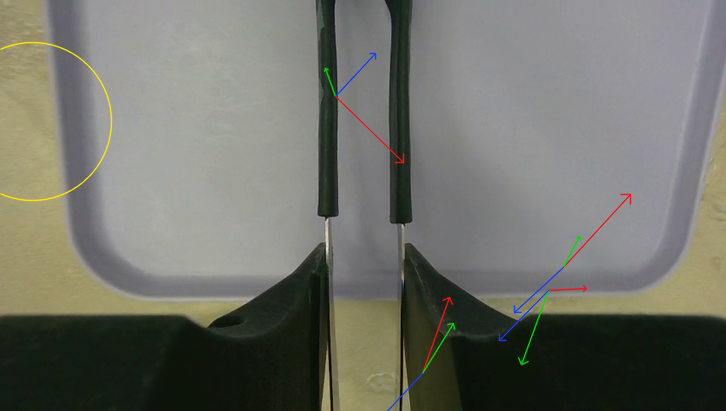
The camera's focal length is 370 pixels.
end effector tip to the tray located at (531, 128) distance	107 millimetres.
